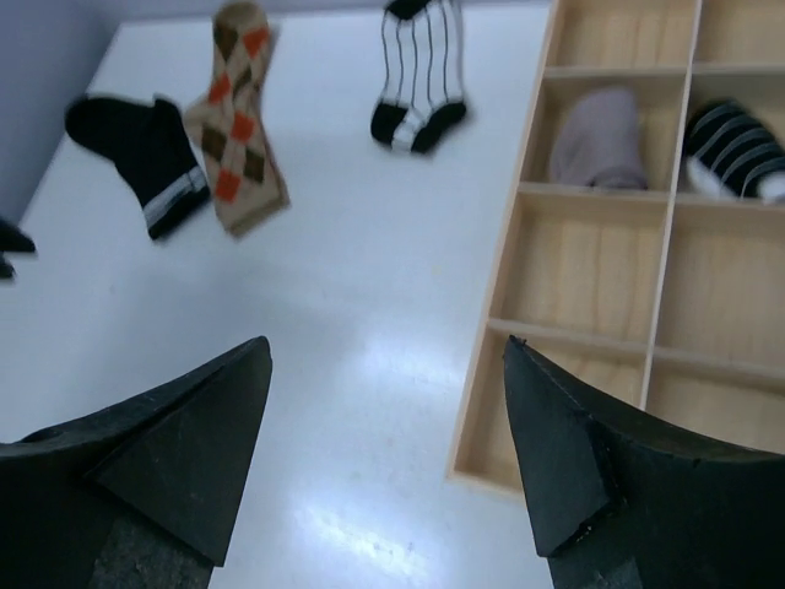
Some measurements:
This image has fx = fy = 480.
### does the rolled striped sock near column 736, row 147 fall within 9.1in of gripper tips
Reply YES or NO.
NO

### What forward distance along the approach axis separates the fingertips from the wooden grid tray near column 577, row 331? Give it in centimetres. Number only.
13.2

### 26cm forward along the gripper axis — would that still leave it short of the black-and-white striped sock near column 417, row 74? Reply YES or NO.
YES

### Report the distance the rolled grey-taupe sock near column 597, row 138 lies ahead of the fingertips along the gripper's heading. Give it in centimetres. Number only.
23.9

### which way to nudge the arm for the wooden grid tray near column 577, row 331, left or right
right

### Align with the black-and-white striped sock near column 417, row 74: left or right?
right

